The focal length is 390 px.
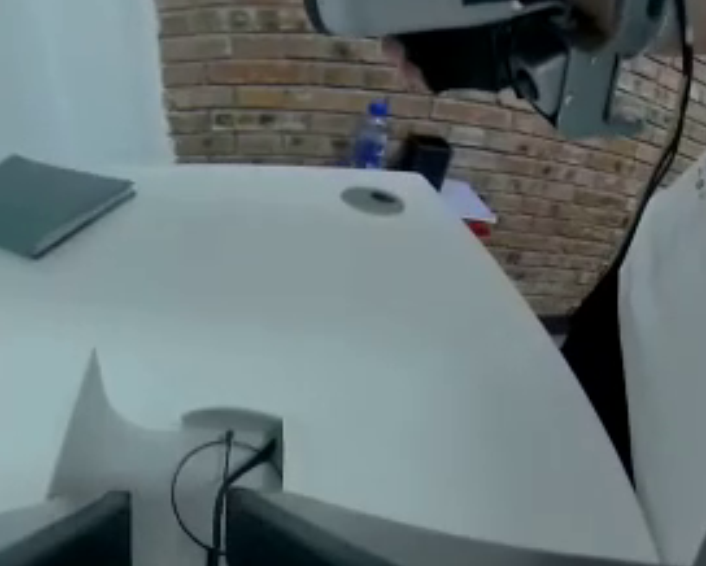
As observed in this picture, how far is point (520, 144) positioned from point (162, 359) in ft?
4.046

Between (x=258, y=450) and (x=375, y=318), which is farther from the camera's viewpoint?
(x=375, y=318)

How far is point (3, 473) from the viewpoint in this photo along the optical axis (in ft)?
0.414

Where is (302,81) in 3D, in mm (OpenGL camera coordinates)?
(-97, 500, -943)

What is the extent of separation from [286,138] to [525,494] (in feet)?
3.220

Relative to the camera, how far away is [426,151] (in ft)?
3.518

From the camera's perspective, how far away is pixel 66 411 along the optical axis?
0.167 meters

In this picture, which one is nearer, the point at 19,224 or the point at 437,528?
the point at 437,528

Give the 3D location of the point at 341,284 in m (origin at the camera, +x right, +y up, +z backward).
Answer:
(-0.009, -0.001, -0.318)

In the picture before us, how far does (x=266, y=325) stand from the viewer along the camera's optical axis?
0.858 ft

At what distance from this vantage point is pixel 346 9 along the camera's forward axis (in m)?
0.151

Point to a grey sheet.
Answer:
(105, 424)

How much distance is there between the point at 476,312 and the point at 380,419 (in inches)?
5.49

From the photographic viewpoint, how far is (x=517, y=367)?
11.30 inches

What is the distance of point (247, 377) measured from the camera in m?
0.222

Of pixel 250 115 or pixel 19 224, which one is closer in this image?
pixel 19 224

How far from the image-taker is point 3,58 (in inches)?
15.51

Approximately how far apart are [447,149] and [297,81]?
0.428 meters
